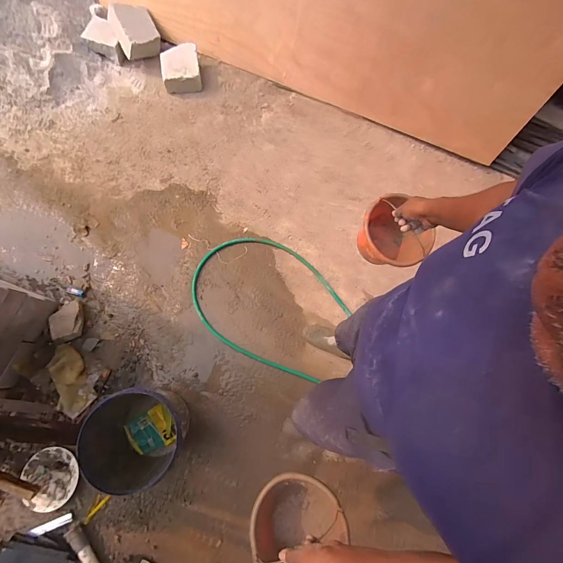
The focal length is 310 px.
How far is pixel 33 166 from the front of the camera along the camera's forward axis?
1.668 metres

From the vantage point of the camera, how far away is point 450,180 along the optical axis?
1.871 metres

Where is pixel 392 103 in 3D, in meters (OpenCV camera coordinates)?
(0.612, -0.985, 1.714)

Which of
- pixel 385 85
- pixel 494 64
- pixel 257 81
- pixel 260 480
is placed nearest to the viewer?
pixel 260 480

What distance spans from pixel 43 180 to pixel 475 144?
242.5 centimetres

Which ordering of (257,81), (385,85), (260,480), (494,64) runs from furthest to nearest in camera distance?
(257,81) > (385,85) > (494,64) > (260,480)

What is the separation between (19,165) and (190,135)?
3.107 ft

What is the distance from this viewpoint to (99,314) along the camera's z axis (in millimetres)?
1489

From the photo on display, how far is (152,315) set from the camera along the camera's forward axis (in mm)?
1487

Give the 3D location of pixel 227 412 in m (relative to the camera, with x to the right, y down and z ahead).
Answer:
(-0.245, 0.595, 1.388)

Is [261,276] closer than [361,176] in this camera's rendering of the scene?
Yes

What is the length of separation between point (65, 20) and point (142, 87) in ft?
1.750

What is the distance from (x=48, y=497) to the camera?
1.262 meters

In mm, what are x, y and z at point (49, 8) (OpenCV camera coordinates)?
(-1323, -1560, 1757)

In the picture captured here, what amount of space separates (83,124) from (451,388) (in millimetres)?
2177

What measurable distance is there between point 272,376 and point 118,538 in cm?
89.6

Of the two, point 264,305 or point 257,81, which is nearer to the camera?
point 264,305

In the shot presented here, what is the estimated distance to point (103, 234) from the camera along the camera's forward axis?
1.604m

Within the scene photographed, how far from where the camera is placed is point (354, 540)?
1324mm

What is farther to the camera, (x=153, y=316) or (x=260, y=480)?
(x=153, y=316)

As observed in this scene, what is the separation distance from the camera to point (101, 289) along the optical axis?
1.537 m

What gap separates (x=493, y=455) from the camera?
0.695 ft

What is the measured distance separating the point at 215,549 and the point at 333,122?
223.5 centimetres
